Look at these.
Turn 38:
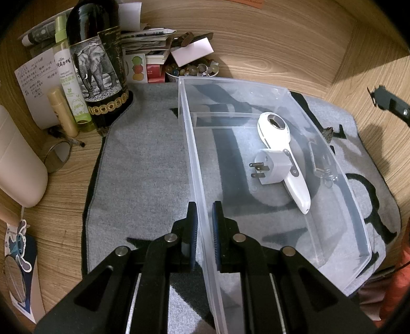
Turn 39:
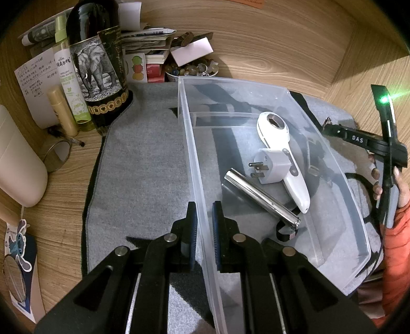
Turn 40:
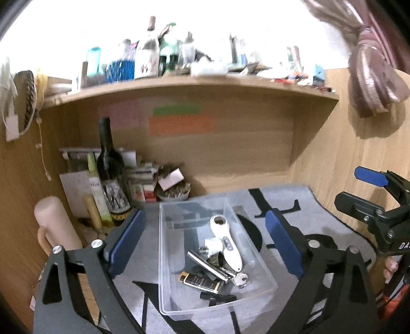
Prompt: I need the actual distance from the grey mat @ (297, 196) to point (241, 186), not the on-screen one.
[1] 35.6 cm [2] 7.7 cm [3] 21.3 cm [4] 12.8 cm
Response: [3] 21.3 cm

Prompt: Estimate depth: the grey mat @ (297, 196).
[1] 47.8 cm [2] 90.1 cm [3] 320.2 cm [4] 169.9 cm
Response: [1] 47.8 cm

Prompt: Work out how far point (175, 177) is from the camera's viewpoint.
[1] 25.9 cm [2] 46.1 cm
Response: [2] 46.1 cm

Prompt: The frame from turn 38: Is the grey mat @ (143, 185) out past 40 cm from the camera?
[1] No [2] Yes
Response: [1] No

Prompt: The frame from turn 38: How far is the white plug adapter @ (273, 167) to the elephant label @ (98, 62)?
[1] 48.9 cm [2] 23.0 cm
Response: [2] 23.0 cm

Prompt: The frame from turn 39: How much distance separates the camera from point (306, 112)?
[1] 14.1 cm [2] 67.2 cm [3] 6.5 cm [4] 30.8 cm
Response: [4] 30.8 cm

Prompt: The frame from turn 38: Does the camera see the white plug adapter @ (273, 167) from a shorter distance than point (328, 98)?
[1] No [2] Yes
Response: [2] Yes

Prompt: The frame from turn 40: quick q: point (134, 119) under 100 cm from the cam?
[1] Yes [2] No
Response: [1] Yes

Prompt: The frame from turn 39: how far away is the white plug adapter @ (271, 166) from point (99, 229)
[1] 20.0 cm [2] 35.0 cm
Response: [1] 20.0 cm

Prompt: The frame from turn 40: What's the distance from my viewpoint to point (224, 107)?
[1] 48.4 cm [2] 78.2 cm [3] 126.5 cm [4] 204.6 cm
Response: [1] 48.4 cm

